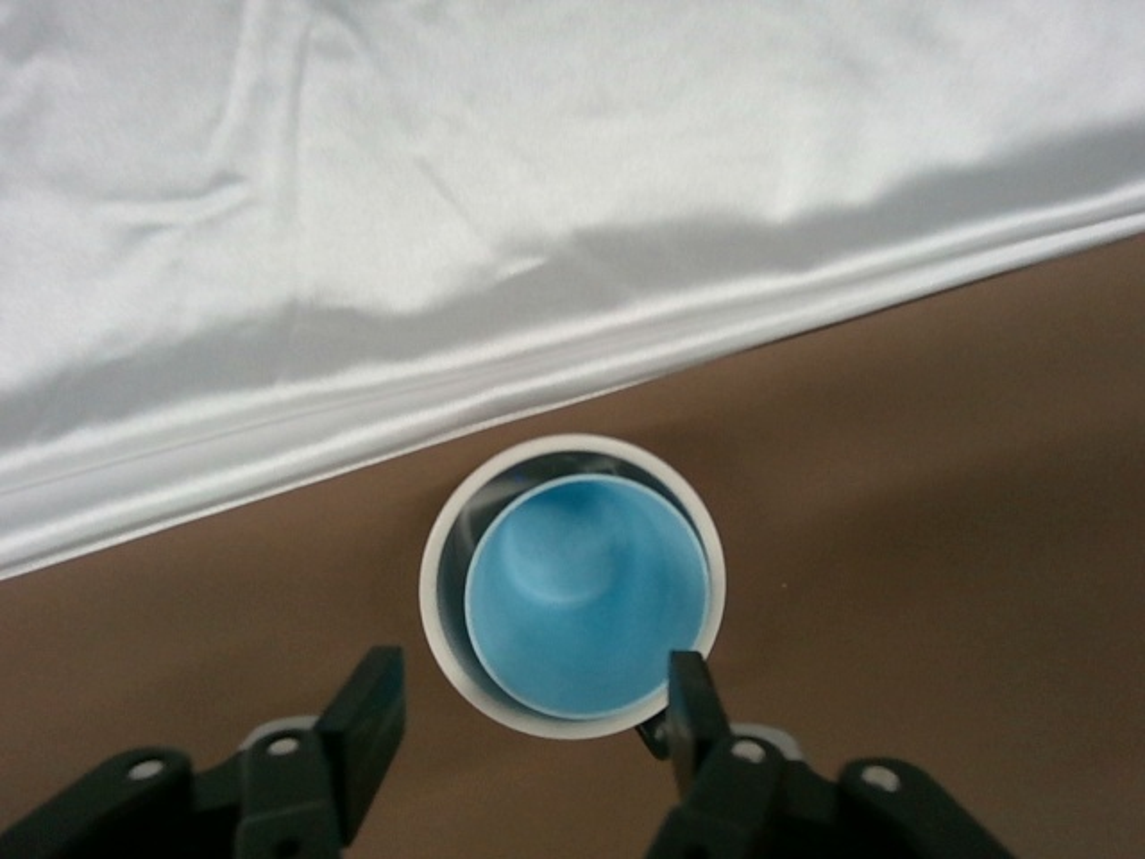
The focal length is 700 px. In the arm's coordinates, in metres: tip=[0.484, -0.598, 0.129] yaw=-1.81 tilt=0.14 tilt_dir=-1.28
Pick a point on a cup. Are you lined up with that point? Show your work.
Cup: pixel (582, 595)
Going straight down, the gripper lands at: (522, 607)
Error right in the image ~ 0.024 m
Error up in the image ~ 0.000 m
Image right, in the arm's axes = (cos(yaw), sin(yaw)) = (cos(-1.81), sin(-1.81)) = (-0.237, -0.972)
Image up, in the arm's axes = (-sin(yaw), cos(yaw)) = (0.972, -0.237)
Move = error right * image right + error up * image up = 0.024 * (-0.237, -0.972) + 0.000 * (0.972, -0.237) = (-0.006, -0.023) m
Goal = tip + move = (0.484, -0.598) + (-0.006, -0.023) = (0.478, -0.621) m
Distance to move = sqrt((-0.006)**2 + (-0.023)**2) = 0.024 m
Lined up (within 0.02 m)? 0.024 >= 0.02, so no
